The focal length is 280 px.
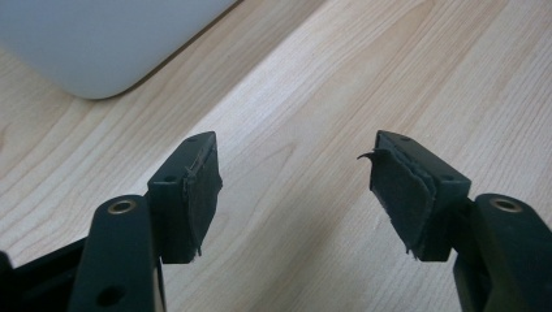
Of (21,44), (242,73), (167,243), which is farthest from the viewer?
(242,73)

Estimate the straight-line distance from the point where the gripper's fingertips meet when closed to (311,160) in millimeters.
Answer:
34

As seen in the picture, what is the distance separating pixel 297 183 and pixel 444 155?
0.077m

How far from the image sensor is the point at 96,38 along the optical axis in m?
0.131

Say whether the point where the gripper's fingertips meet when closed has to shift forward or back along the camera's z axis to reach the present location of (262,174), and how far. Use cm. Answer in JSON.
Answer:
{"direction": "forward", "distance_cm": 3.0}

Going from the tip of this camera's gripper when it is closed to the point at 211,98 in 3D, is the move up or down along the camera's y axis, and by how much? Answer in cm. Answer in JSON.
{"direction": "up", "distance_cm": 4.1}

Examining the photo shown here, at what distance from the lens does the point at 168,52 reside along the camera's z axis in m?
0.168

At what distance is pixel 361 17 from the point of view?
0.182 metres

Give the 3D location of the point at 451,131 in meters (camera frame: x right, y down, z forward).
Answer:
(0.093, -0.013, 0.149)

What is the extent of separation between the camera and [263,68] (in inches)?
6.67

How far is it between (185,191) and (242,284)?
69 millimetres

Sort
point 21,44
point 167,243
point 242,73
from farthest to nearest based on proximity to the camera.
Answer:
1. point 242,73
2. point 21,44
3. point 167,243

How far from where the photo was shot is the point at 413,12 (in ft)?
0.599

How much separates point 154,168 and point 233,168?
1.65 inches

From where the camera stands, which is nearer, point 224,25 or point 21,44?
point 21,44

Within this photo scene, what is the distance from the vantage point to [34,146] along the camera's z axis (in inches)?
6.13

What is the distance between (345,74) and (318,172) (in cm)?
6.3

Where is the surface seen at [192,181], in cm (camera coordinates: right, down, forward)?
(-2.3, 0.7, 7.7)

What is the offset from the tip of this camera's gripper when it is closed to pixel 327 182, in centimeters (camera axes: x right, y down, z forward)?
(1.6, 0.6, 2.7)

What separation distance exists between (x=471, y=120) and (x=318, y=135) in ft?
0.273

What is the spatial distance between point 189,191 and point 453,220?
7.0 cm

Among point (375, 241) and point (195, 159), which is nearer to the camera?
point (195, 159)

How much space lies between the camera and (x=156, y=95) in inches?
6.50

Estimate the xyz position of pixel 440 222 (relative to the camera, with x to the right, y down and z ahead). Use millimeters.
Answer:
(43, 18, 74)

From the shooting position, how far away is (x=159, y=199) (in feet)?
0.242

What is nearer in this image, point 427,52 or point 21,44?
point 21,44

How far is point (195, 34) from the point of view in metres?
0.182
